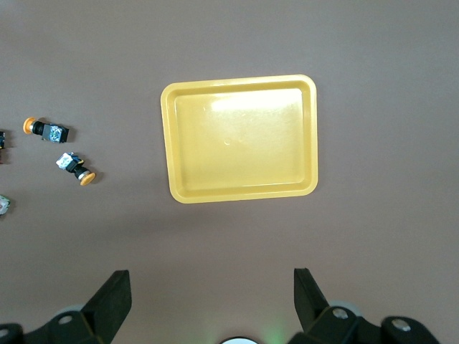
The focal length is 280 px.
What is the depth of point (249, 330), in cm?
70.8
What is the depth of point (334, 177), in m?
0.64
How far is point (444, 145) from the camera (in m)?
0.63
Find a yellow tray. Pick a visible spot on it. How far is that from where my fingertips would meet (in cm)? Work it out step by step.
Where the fingertips would meet: at (212, 274), depth: about 16.4 cm
Yellow tray: at (241, 135), depth: about 62.9 cm
Ahead = object depth - fingertip depth = 62.9 - 16.4 = 46.5 cm
Right of the fingertips: about 3.4 cm
Down from the fingertips: about -14.4 cm
Distance = sqrt(ahead^2 + right^2 + down^2) = sqrt(46.5^2 + 3.4^2 + (-14.4)^2) = 48.8 cm
